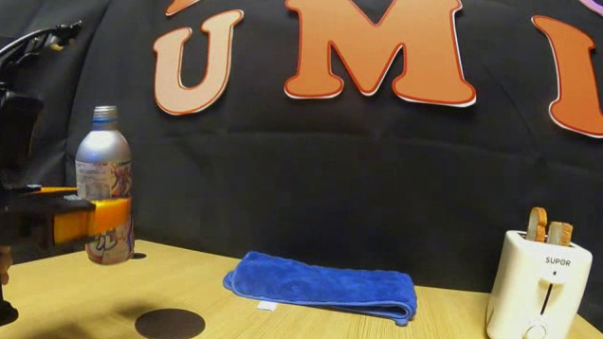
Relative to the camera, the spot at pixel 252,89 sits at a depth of 0.658 m.
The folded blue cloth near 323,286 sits 0.488 m from the camera.
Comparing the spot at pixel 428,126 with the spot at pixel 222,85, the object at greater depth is the spot at pixel 222,85.
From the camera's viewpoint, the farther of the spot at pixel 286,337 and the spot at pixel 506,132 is the spot at pixel 506,132.
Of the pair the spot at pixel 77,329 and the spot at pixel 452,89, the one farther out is the spot at pixel 452,89.
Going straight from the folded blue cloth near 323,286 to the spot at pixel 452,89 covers 0.478 m.
